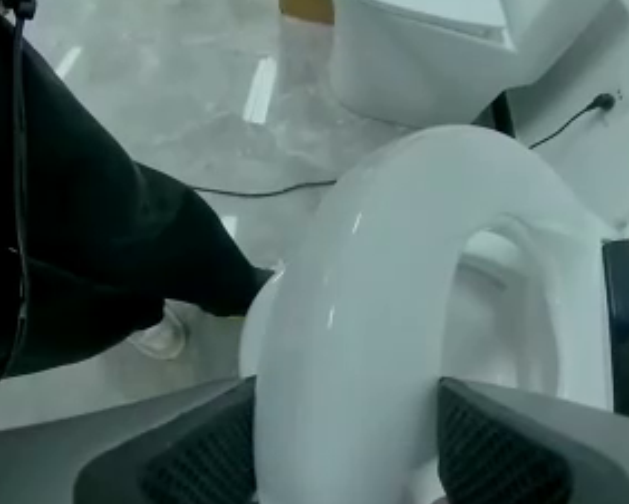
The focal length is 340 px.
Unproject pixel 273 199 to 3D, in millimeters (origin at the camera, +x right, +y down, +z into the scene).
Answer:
(-106, -132, 847)

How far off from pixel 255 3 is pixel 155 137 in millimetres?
667

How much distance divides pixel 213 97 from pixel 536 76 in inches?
34.69

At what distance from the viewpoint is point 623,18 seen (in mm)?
441

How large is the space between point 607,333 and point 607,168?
1.445ft

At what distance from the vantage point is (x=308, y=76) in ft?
3.19

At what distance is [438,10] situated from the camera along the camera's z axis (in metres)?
0.55

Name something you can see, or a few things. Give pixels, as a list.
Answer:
- seat [355, 326]

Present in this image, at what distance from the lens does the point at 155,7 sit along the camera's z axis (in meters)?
1.02

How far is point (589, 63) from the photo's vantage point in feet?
1.84

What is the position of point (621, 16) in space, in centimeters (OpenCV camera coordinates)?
(65.6, -50.3, 44.7)

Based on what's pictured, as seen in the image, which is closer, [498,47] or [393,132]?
[498,47]

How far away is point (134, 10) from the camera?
1.01 meters

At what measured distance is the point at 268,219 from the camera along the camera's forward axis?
0.83m

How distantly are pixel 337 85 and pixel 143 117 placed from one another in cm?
57.1

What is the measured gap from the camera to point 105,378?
0.69 metres

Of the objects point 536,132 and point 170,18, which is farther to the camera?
point 170,18

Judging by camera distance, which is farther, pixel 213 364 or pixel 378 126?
pixel 378 126
